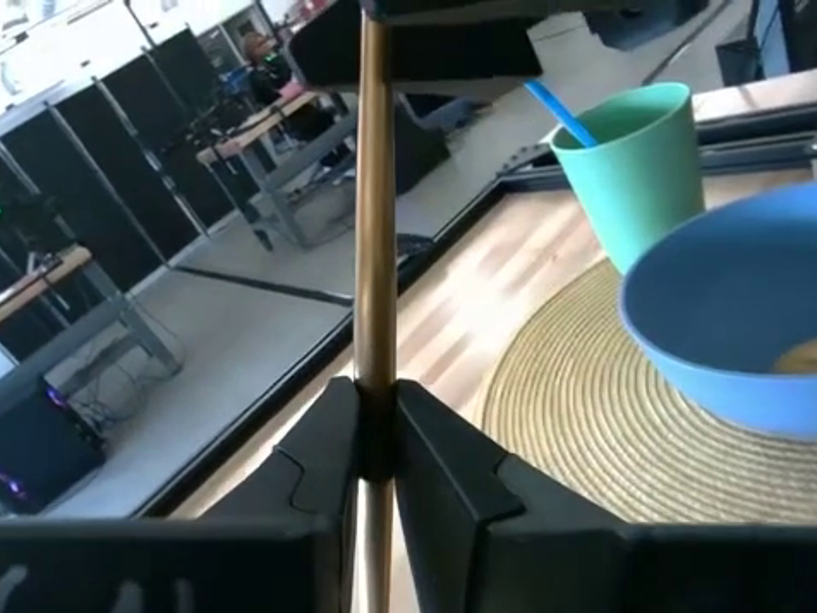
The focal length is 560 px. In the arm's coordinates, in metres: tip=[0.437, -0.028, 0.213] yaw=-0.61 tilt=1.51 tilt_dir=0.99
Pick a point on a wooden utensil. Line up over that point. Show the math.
Wooden utensil: at (375, 222)
Spot straight below the gripper: (382, 410)
Offset right in the image ≈ 0.013 m
Offset up in the image ≈ 0.010 m
Image right, in the arm's axes = (cos(yaw), sin(yaw)) = (cos(-0.61), sin(-0.61)) = (0.820, -0.573)
Image up, in the arm's axes = (-sin(yaw), cos(yaw)) = (0.573, 0.820)
Move = offset right × image right + offset up × image up = 0.013 × (0.820, -0.573) + 0.010 × (0.573, 0.820) = (0.016, 0.001) m
New position = tip + move = (0.437, -0.028) + (0.016, 0.001) = (0.453, -0.027) m
Distance to move = √(0.016² + 0.001²) = 0.016 m
Lined up before moving (within 0.02 m)? 0.016 < 0.02, so yes
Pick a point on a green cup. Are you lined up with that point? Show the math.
Green cup: at (630, 163)
Spot straight below the gripper: (382, 410)
Offset right in the image ≈ 0.162 m
Offset up in the image ≈ 0.261 m
Image right, in the arm's axes = (cos(yaw), sin(yaw)) = (cos(-0.61), sin(-0.61)) = (0.820, -0.573)
Image up, in the arm's axes = (-sin(yaw), cos(yaw)) = (0.573, 0.820)
Move = offset right × image right + offset up × image up = 0.162 × (0.820, -0.573) + 0.261 × (0.573, 0.820) = (0.282, 0.121) m
New position = tip + move = (0.437, -0.028) + (0.282, 0.121) = (0.719, 0.093) m
Distance to move = √(0.282² + 0.121²) = 0.307 m
Lined up (within 0.02 m)? 0.307 ≥ 0.02, so no
